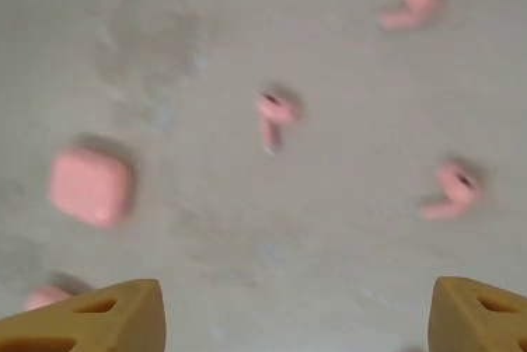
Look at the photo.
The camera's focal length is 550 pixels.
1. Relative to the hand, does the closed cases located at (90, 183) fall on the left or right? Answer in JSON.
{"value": "left"}
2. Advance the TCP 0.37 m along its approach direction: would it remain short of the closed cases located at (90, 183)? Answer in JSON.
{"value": false}
